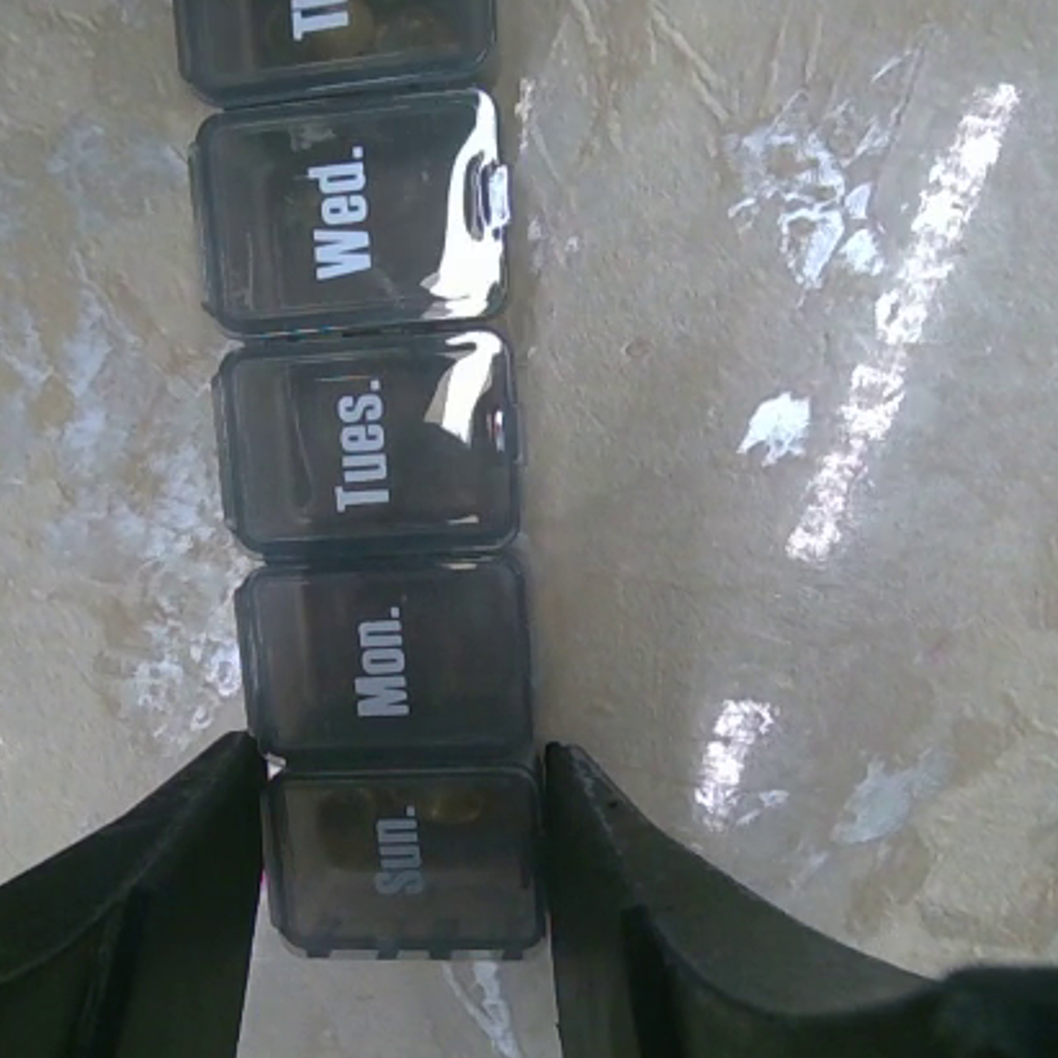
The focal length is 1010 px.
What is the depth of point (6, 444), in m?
0.158
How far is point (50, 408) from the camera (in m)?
0.156
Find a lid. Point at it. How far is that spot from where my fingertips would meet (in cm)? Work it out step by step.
Where the fingertips would meet: at (406, 761), depth ≈ 14.8 cm
Lid: at (356, 214), depth ≈ 12.5 cm
Ahead = object depth - fingertip depth = 12.5 - 14.8 = -2.3 cm
Right of the fingertips ≈ -0.5 cm
Down from the fingertips ≈ -7.2 cm
Distance = √(ahead² + right² + down²) = √((-2.3)² + (-0.5)² + (-7.2)²) = 7.6 cm
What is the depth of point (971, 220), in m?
0.136
